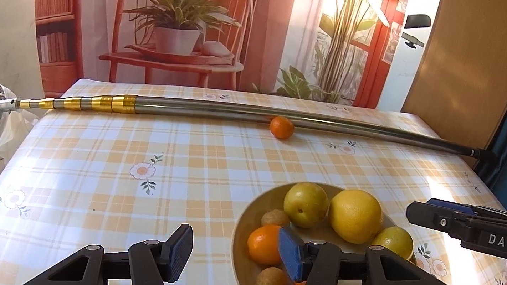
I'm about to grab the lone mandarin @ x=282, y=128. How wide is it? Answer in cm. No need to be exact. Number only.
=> 4
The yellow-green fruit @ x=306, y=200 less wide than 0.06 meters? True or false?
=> true
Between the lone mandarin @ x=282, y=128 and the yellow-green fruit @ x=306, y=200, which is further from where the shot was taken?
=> lone mandarin
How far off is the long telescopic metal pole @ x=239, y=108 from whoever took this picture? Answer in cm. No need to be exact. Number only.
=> 42
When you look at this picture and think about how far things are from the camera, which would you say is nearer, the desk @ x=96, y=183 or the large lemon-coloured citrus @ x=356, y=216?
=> large lemon-coloured citrus
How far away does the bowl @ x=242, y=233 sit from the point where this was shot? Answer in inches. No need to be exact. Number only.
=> 9
